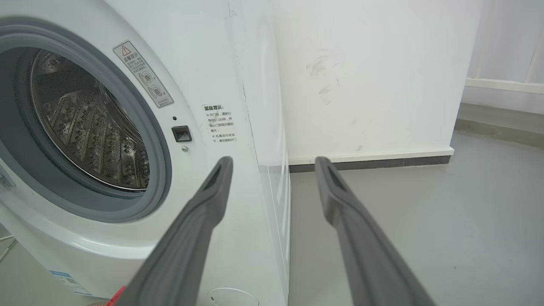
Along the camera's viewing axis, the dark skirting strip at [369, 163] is 0.918 m out.
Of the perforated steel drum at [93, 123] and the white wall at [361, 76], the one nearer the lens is the perforated steel drum.
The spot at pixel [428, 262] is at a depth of 0.542 m.
